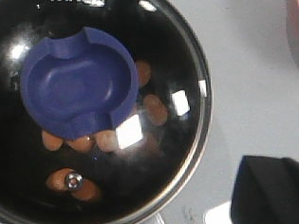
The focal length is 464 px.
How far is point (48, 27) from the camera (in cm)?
29.0
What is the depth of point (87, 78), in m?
0.25
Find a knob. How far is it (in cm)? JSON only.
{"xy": [79, 85], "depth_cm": 24.5}
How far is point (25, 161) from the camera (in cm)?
27.8
